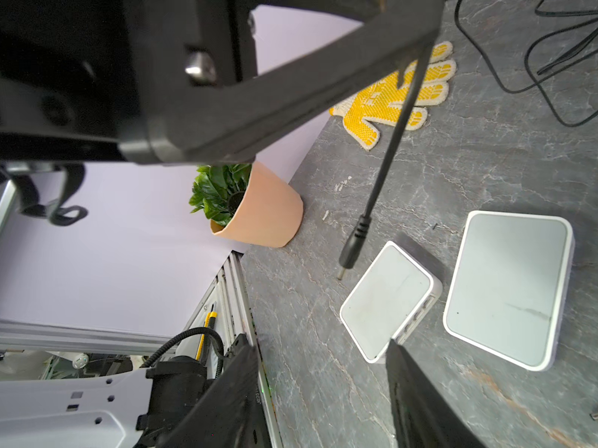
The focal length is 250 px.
As for the spot at pixel column 424, row 365 and the spot at pixel column 334, row 253, the farther away is the spot at pixel column 334, row 253.
Measured in 3D, the distance from the spot at pixel column 170, row 260 to the spot at pixel column 550, row 156 is 0.659 m.
From where the picture was taken, the spot at pixel column 550, row 156 is about 0.198 m away.
The range from the camera to the spot at pixel column 460, row 117 is 0.277 m.
Checking the spot at pixel column 485, row 71 against the spot at pixel column 170, row 260, the farther from the camera turns out to be the spot at pixel column 170, row 260.
The camera is separated from the spot at pixel column 443, row 81 by 0.302 m.
